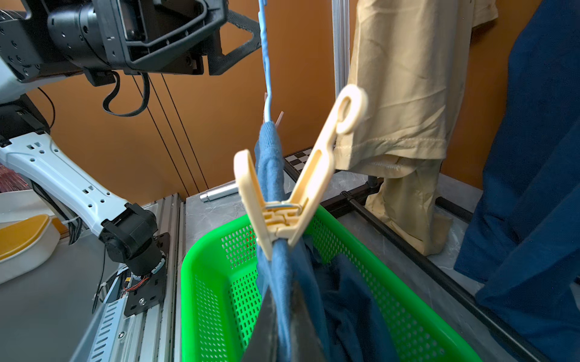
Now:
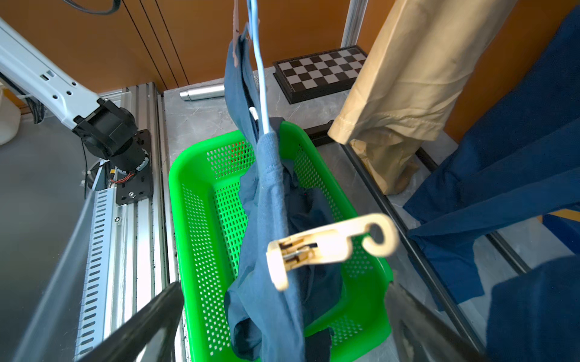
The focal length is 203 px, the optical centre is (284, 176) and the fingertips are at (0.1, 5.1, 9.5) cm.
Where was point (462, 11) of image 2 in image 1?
[410, 40]
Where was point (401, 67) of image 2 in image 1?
[377, 91]
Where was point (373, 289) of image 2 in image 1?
out of view
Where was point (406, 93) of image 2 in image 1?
[393, 116]
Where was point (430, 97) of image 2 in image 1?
[416, 113]
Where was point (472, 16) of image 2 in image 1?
[420, 41]
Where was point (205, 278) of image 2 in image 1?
out of view
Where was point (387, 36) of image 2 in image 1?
[355, 69]
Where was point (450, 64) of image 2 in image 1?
[419, 80]
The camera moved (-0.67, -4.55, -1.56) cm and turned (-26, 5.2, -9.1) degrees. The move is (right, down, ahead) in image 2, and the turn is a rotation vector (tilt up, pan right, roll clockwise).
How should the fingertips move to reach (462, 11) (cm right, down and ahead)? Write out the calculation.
Same point in image 1: (410, 40)
Lens distortion: small
With the camera's turn undone = (410, 40) rotated by (26, -5.2, 9.1) degrees = (484, -107)
Disparity in y = -107 - 11 = -118 px
Pixels from centre = -107 - 176 = -283 px
Depth = (focal length · move down - pixels from centre · move ahead) / disparity = (203 · (-4.55) - (-283) · (-1.56)) / (-118) = (-923.65 - 441.48) / (-118) = -1365.13 / (-118) = 11.6 cm
Right of the camera ≈ 10.2 cm
Down from the camera ≈ -8.9 cm
From the fingertips = (right, down, depth) - fingertips = (10.2, -8.9, 11.6) - (0.1, 5.1, 9.5) = (10.1, -14.0, 2.1) cm
Between the fingers? no
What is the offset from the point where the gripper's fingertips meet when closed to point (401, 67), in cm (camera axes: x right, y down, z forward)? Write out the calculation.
Same point in image 1: (377, 91)
Lens distortion: small
With the camera's turn undone = (377, 91) rotated by (26, -5.2, 9.1) degrees = (408, -22)
Disparity in y = -22 - 67 = -89 px
Pixels from centre = -22 - 176 = -198 px
Depth = (focal length · move down - pixels from centre · move ahead) / disparity = (203 · (-4.55) - (-198) · (-1.56)) / (-89) = (-923.65 - 308.88) / (-89) = -1232.53 / (-89) = 13.8 cm
Right of the camera ≈ 8.0 cm
Down from the camera ≈ -7.0 cm
From the fingertips = (right, down, depth) - fingertips = (8.0, -7.0, 13.8) - (0.1, 5.1, 9.5) = (7.9, -12.1, 4.3) cm
Between the fingers? no
